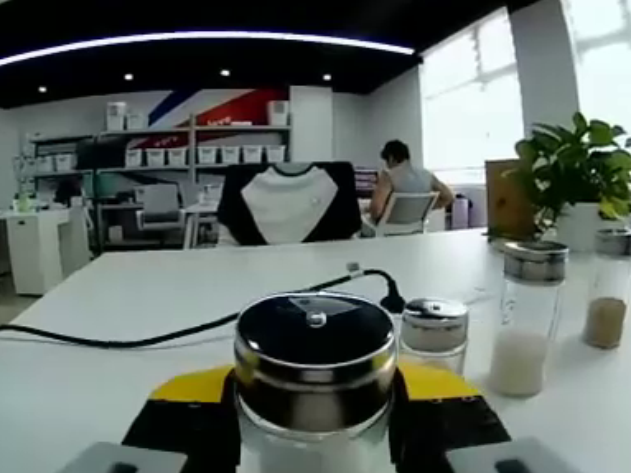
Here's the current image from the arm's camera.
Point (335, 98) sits 5.13 metres from the camera.
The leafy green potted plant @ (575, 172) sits 0.68 metres from the camera.
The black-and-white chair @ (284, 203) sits 1.14 metres from the camera.
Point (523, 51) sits 2.30 metres from the camera.
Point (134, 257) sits 0.80 metres from the camera.
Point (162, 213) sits 3.93 metres from the camera.
